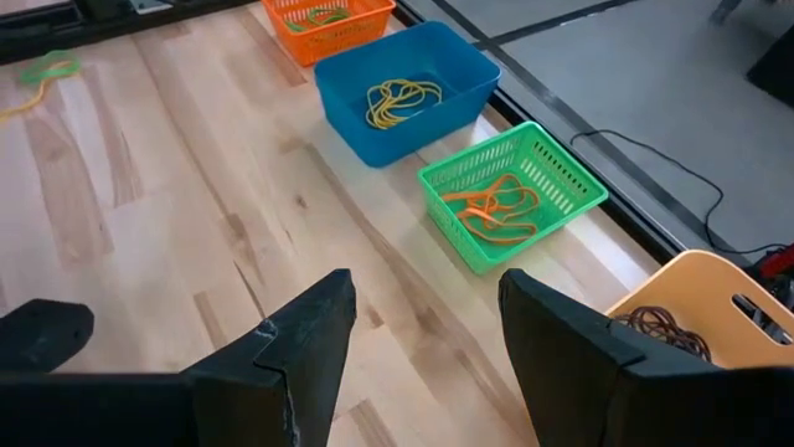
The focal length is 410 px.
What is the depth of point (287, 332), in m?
0.069
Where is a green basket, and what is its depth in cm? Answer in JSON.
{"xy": [522, 153], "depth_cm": 44.3}
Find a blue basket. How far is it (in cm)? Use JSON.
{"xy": [423, 54], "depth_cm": 52.5}
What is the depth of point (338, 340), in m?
0.088
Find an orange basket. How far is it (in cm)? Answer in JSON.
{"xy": [313, 44], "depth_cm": 50.5}
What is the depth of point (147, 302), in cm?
34.7
